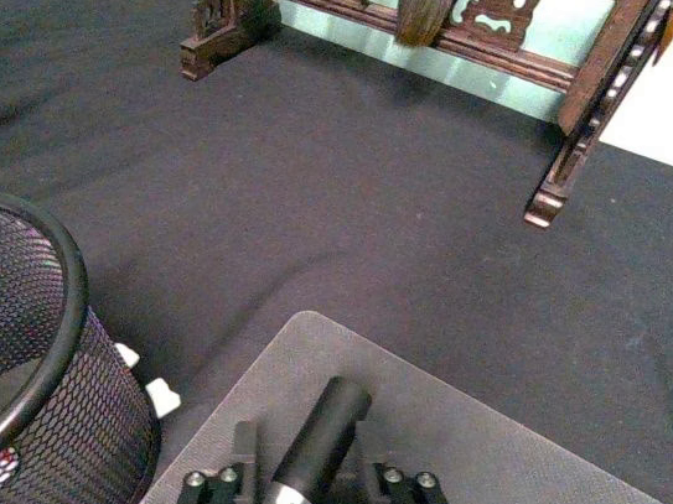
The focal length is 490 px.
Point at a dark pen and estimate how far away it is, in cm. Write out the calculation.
Position in the image: (319, 447)
Edge pixels: (284, 457), (330, 482)
Apparent size = √((330 − 284)² + (482 − 457)²) = 52 px
Physical size ≈ 1.8 cm
Depth = focal length × physical size ÷ apparent size = 490 × 1.8 ÷ 52 = 17.0 cm
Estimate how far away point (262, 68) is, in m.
0.36
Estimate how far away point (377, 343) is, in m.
0.22
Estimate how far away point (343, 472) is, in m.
0.18
